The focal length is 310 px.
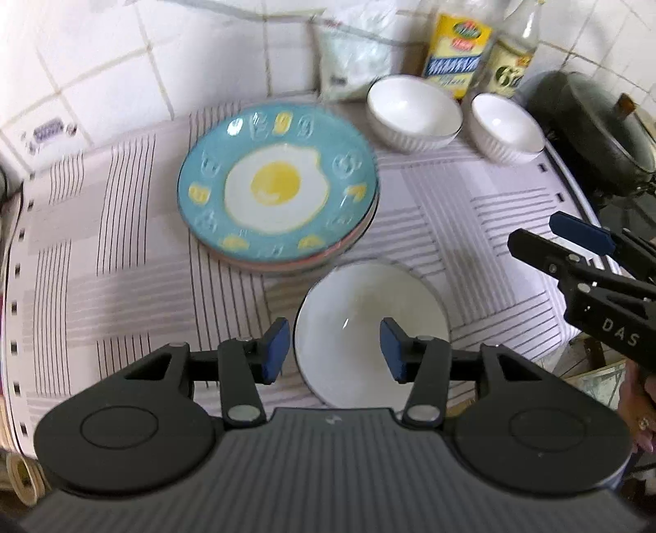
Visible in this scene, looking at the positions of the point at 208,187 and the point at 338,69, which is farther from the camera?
the point at 338,69

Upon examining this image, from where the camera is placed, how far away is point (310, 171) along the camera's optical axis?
1.065 feet

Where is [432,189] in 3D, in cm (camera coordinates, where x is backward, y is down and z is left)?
(-35.3, -8.2, -12.4)

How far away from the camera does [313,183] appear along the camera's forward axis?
0.32 m

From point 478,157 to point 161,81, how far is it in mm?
456

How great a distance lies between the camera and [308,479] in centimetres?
4.3

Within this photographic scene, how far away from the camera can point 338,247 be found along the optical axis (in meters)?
0.28

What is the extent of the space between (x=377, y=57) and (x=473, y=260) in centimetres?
28.2

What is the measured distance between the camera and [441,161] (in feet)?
1.22

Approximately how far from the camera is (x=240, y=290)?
292 mm

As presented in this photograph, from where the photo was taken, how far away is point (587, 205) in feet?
1.22

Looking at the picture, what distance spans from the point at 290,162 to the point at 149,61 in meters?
0.24

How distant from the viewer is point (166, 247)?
303 mm

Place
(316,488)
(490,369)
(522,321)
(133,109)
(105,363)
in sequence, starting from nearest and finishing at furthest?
(316,488) < (490,369) < (105,363) < (522,321) < (133,109)

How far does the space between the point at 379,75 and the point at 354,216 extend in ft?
0.73

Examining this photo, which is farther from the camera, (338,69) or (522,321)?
(338,69)

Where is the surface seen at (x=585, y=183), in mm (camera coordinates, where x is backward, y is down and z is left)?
(-418, -139, -485)

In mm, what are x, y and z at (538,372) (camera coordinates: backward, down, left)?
(-68, 33, -60)

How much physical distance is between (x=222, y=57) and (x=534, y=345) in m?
0.53

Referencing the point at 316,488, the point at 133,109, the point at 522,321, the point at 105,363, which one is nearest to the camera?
the point at 316,488

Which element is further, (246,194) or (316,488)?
(246,194)

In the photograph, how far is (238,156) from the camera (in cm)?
32.7

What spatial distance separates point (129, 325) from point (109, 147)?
279 mm
